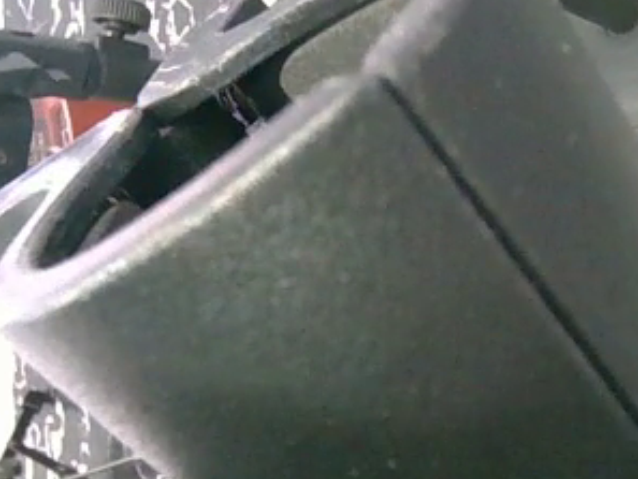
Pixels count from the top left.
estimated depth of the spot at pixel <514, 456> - 6 centimeters
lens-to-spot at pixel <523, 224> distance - 6 centimeters
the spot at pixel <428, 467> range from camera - 6 centimeters
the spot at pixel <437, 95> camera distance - 5 centimeters
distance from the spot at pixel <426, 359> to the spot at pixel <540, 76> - 2 centimeters
